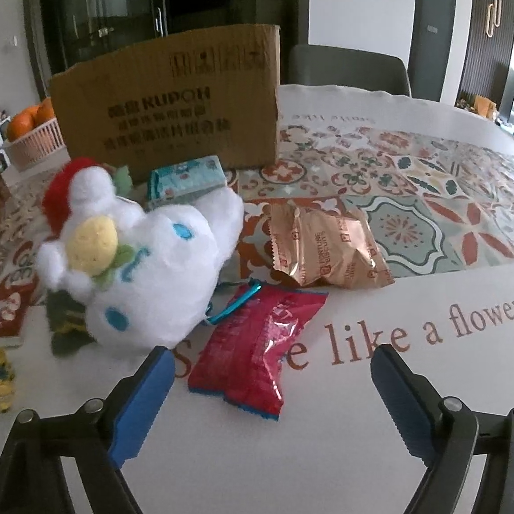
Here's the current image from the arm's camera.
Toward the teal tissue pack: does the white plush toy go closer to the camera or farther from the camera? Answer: Farther.
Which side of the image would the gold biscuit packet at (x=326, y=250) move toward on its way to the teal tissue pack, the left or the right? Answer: Left.
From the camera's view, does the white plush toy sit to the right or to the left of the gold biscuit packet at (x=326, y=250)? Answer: Left.
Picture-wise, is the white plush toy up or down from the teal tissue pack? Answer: Down.
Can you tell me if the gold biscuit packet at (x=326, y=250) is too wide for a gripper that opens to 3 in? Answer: No.
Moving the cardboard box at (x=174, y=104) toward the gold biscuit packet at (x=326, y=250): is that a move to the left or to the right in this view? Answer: Right.
